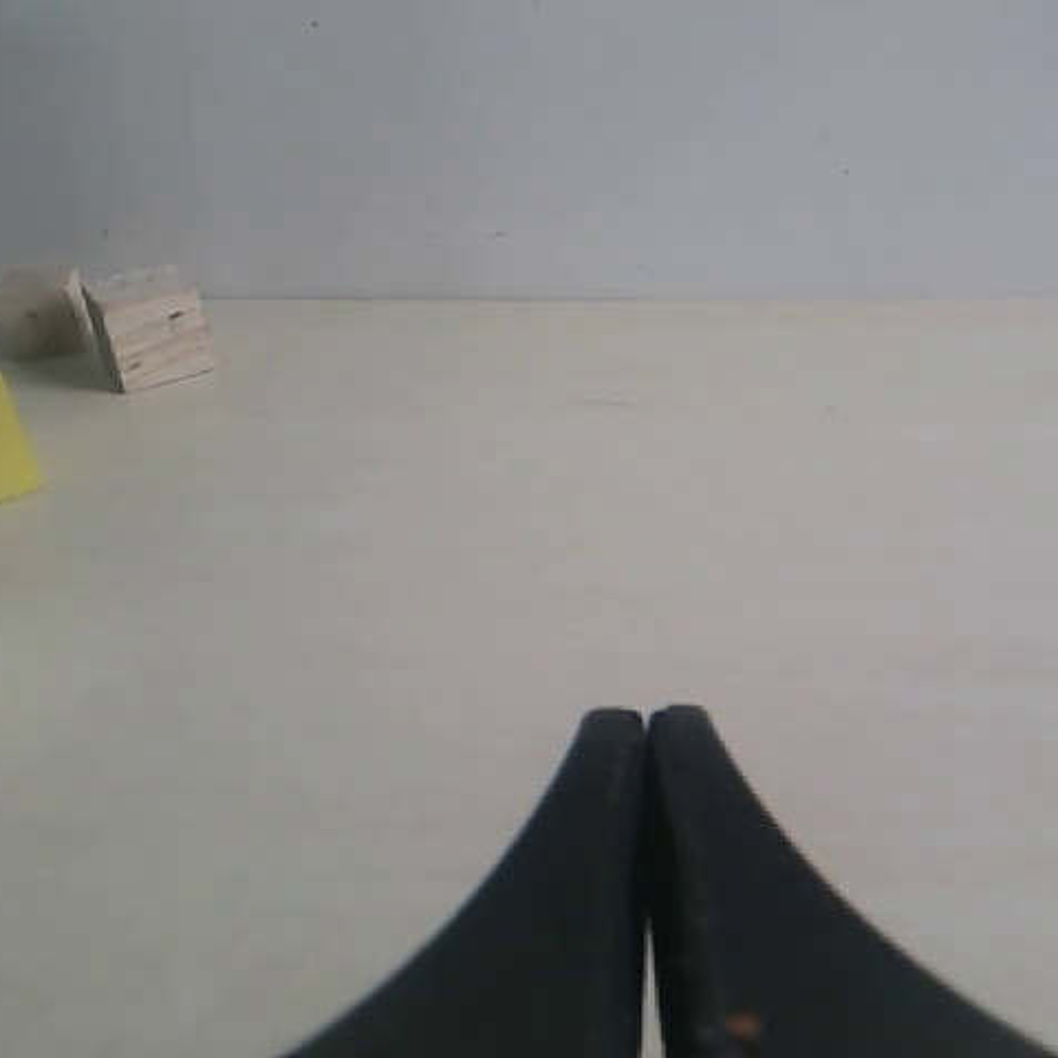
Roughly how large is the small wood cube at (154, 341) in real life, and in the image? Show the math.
Real size ≈ 6.1 cm
Opposite edges: (135, 273), (165, 381)
Size in the image = √((165 − 135)² + (381 − 273)²) = 112 px
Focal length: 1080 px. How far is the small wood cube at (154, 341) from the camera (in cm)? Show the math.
Distance from the camera = focal length × real size / size in the image = 1080 × 6.1 / 112 = 58.8 cm
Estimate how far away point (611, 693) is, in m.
0.39
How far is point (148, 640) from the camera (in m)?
0.42
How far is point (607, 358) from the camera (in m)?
0.62
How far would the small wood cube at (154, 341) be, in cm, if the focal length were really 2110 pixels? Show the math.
Distance from the camera = focal length × real size / size in the image = 2110 × 6.1 / 112 = 114.9 cm
